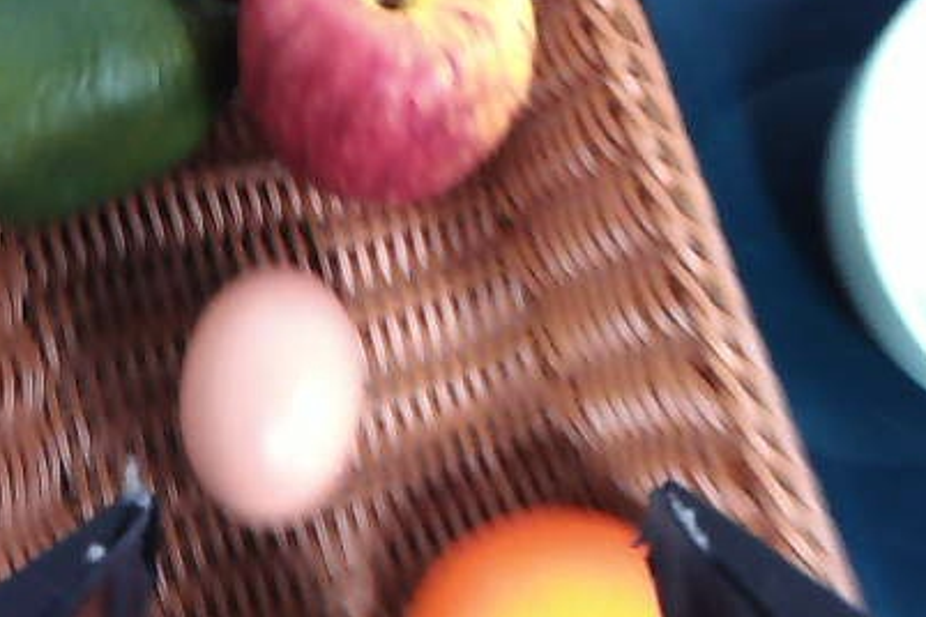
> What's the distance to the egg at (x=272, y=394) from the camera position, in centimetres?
Depth: 24.0 centimetres.
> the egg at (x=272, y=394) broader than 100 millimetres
Nope
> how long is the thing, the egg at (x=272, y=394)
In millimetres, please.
I'd put the egg at (x=272, y=394) at 62 millimetres.
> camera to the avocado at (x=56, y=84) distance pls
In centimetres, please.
I'd estimate 22.9 centimetres.
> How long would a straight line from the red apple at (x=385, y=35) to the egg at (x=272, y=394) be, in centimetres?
Just about 8.5 centimetres.
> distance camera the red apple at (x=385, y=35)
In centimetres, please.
I'd estimate 22.3 centimetres.
